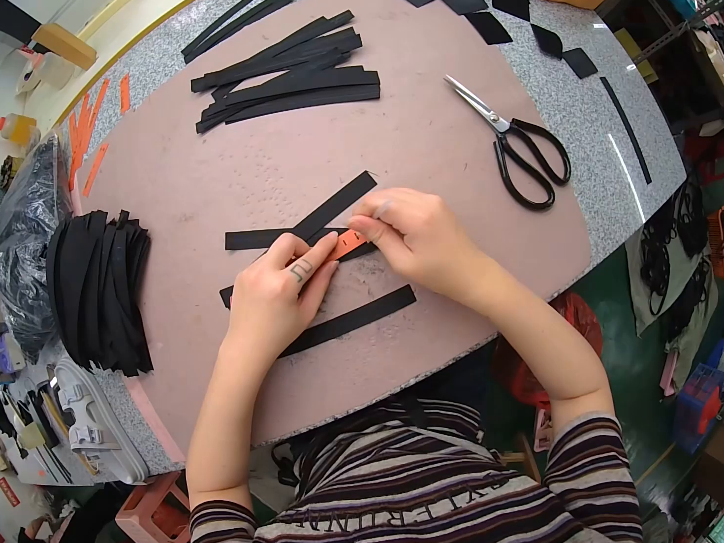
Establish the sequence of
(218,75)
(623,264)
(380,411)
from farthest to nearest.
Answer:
(623,264) → (380,411) → (218,75)

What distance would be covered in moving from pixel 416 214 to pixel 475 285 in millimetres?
80

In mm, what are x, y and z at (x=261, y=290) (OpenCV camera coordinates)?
(-86, 16, 248)

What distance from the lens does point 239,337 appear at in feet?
0.84

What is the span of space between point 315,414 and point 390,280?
187 mm

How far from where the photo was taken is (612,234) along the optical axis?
32.2 centimetres

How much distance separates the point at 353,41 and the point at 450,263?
295 millimetres

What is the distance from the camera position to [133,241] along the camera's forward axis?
0.29 metres

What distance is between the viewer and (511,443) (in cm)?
110.2

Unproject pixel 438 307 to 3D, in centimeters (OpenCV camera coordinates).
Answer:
(8.5, 4.0, 32.7)

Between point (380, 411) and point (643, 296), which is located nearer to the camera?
point (380, 411)

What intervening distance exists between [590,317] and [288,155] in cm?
123.1

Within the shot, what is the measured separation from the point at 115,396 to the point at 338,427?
1.221 feet

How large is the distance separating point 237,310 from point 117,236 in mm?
206

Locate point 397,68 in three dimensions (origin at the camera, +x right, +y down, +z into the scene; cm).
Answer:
(4.5, -24.9, 30.8)

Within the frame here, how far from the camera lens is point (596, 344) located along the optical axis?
3.179 ft

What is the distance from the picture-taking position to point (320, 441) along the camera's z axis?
40.3cm

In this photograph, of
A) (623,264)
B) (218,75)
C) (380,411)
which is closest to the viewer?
(218,75)

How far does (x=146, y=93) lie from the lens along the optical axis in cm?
31.2

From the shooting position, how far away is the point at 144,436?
0.34 m

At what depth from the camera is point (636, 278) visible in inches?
41.62

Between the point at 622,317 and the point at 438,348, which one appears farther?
the point at 622,317

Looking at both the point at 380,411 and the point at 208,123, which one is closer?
the point at 208,123
